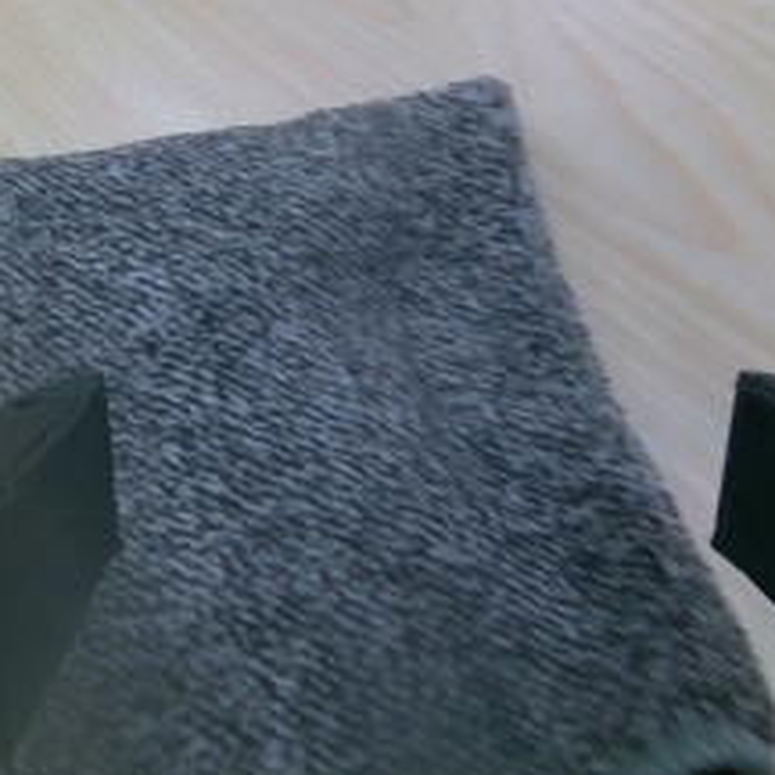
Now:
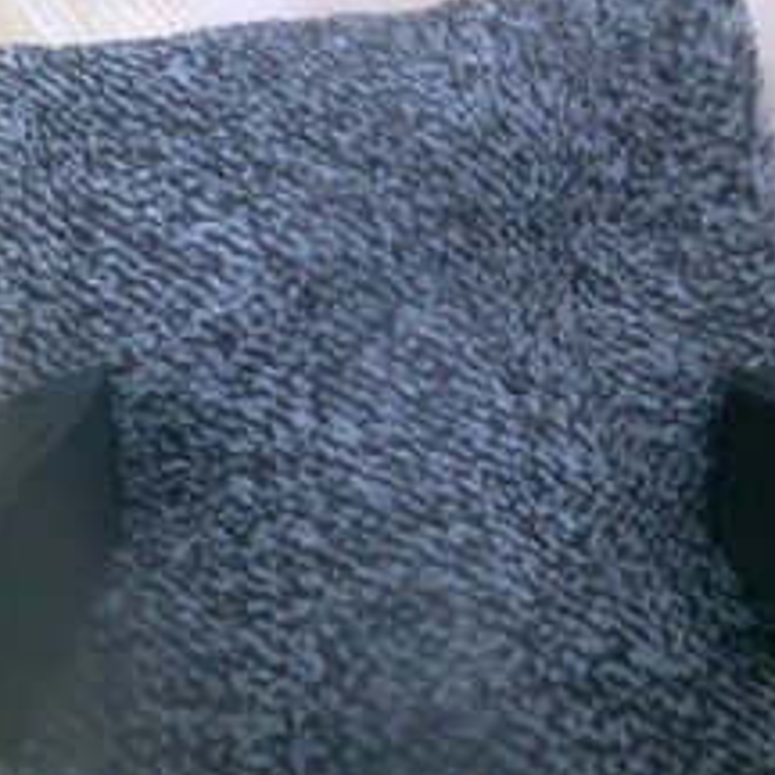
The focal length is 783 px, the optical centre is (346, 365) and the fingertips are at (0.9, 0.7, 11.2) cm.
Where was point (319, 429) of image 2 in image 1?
[222, 405]
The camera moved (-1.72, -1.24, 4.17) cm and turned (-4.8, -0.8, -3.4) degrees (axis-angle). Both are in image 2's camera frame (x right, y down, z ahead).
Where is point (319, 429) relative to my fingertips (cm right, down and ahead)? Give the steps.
In image 1: (222, 405)
Lens distortion: small
With the camera's turn undone = (222, 405) rotated by (4.8, 0.8, 3.4) degrees = (233, 332)
Parallax in y = 332 − 429 = -97 px
Pixels from centre = 332 − 365 = -33 px
Depth = (focal length × move down − pixels from centre × move ahead) ÷ parallax = (783 × (-1.24) − (-33) × 4.17) ÷ (-97) = (-970.92 − (-137.61)) ÷ (-97) = -833.31 ÷ (-97) = 8.6 cm
Right of the camera = (x − centre x) × depth ÷ focal length = (319 − 346) × 8.6 ÷ 783 = -0.3 cm
Down from the camera = (y − centre y) × depth ÷ focal length = (429 − 365) × 8.6 ÷ 783 = 0.7 cm
From the fingertips = (right, down, depth) − fingertips = (-0.3, 0.7, 8.6) − (0.9, 0.7, 11.2) = (-1.2, 0.0, -2.6) cm
Is that point where the fingertips would close? maybe
